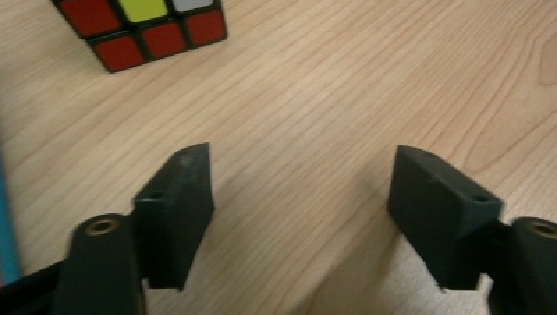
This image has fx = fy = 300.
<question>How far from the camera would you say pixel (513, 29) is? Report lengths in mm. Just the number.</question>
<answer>141</answer>
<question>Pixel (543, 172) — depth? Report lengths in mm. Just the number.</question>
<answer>110</answer>
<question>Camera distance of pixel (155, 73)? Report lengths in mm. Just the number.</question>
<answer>129</answer>
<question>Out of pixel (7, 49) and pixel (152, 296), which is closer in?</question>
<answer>pixel (152, 296)</answer>
